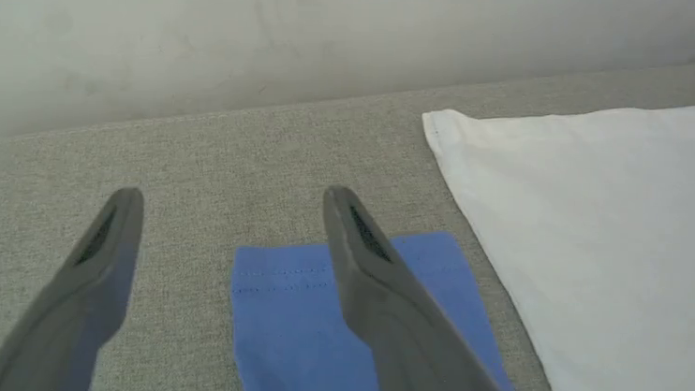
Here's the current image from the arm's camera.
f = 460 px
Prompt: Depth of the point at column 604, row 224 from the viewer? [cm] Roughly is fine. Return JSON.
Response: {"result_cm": 25}

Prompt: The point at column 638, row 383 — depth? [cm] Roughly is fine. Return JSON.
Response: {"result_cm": 21}

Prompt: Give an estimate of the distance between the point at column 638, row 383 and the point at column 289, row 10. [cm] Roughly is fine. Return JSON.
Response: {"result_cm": 27}

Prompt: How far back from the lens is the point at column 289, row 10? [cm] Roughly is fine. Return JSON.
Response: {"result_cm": 31}

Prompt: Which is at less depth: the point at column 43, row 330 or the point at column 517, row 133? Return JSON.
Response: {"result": "point at column 43, row 330"}

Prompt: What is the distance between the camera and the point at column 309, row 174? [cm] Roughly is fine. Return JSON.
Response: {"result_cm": 24}

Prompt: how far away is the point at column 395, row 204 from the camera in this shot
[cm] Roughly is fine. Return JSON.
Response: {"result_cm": 24}

